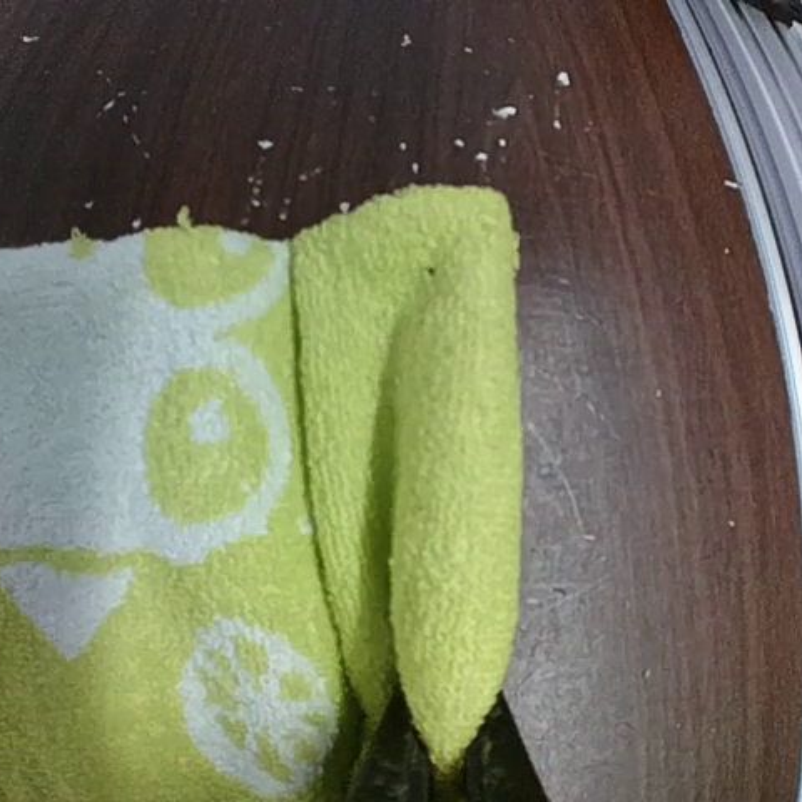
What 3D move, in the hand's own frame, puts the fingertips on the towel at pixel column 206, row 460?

0.039 m left, 0.046 m up and 0.010 m forward

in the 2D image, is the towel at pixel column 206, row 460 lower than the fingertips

no

